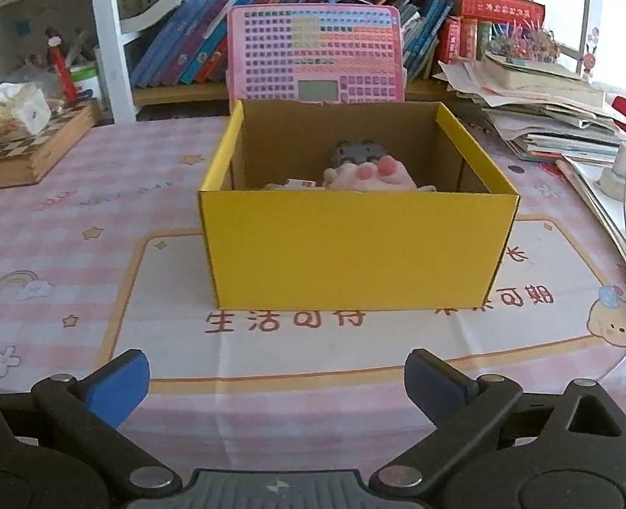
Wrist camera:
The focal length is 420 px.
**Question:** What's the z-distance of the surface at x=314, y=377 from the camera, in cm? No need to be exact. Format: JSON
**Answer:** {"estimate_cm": 31}

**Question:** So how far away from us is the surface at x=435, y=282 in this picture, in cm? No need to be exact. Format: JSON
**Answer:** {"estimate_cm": 34}

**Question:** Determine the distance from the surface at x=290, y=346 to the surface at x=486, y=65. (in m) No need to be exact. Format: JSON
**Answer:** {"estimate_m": 0.67}

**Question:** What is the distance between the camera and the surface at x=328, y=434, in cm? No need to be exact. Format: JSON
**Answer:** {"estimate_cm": 29}

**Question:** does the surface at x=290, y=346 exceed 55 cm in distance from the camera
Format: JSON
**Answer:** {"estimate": false}

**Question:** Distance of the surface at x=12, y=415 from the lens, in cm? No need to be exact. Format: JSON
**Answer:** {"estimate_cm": 7}

